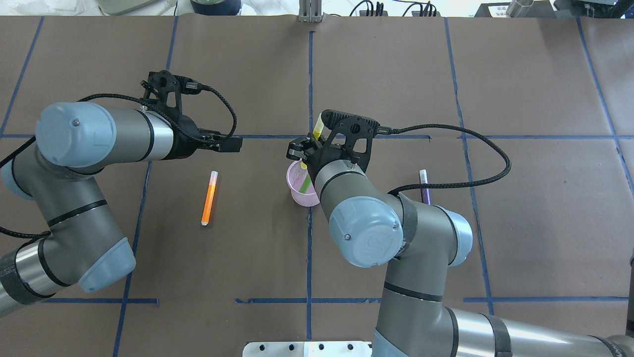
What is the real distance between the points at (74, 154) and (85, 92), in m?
0.682
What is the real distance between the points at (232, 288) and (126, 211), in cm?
31.9
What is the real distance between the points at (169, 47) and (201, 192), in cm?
46.0
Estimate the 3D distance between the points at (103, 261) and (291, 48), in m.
0.747
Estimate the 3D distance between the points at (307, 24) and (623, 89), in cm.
89.7
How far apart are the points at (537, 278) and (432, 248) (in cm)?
50.6
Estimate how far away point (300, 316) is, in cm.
74.1
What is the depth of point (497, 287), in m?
0.769
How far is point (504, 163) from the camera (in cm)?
87.7
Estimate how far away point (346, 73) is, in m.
0.971
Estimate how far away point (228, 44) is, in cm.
99.9
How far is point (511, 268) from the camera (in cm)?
78.8
